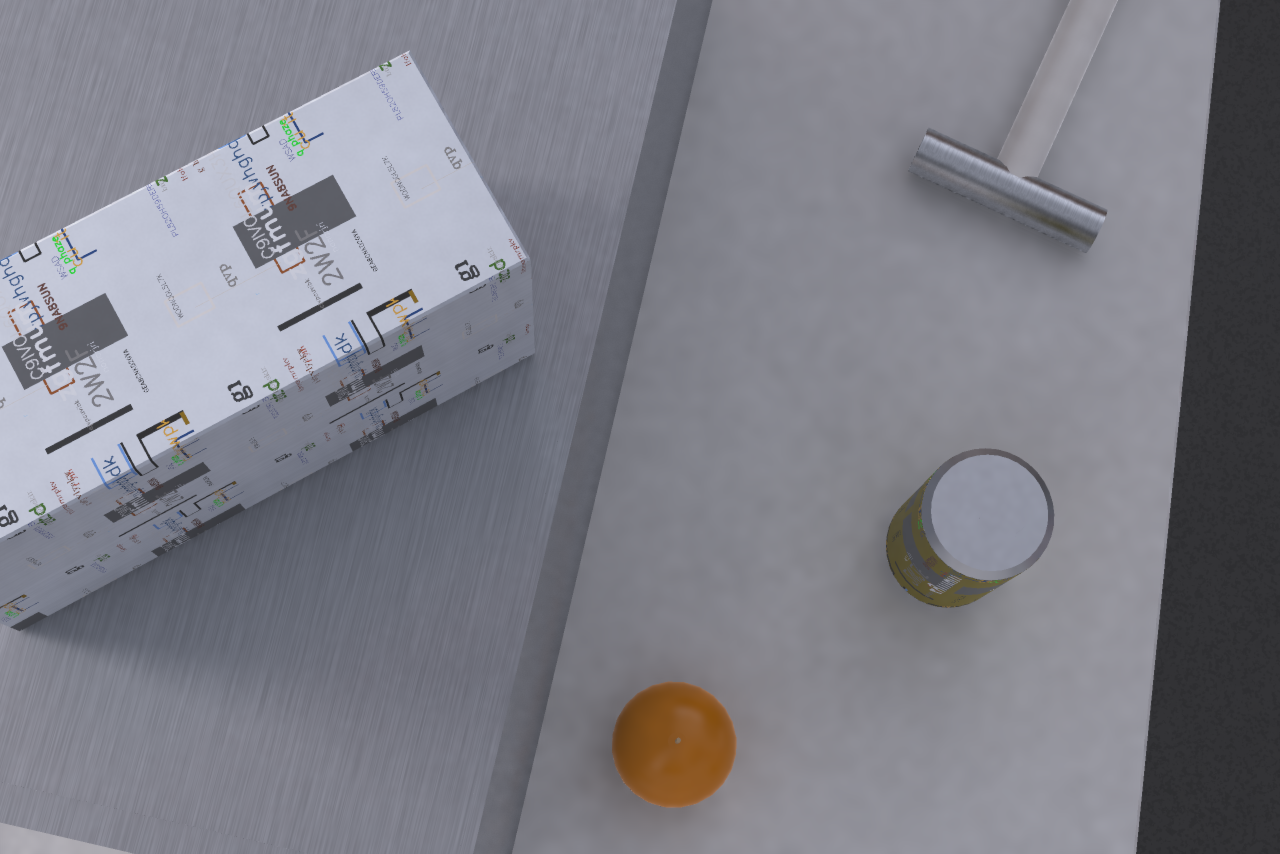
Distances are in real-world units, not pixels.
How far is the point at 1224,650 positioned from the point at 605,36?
51.02 inches

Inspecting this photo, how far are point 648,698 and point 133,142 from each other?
1.692 ft

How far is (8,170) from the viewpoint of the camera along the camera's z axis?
2.069 ft

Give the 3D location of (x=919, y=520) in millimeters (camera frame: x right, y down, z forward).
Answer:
(139, 46, 1030)

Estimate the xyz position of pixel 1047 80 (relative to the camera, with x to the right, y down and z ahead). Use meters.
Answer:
(0.230, -0.196, 1.173)

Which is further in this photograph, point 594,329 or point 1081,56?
point 1081,56

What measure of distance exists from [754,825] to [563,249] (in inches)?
21.65

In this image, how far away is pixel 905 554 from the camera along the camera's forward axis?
42.59 inches

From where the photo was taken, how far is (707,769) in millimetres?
1057

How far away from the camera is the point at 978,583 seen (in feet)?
3.383

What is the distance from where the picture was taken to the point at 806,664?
1.125m

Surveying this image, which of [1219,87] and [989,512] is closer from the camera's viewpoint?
[989,512]

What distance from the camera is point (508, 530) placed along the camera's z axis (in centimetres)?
61.4

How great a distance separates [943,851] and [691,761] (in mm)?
156

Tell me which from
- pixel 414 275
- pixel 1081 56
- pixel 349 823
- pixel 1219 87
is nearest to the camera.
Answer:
pixel 414 275

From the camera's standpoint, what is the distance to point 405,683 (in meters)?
0.604

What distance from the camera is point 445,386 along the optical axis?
0.603 metres
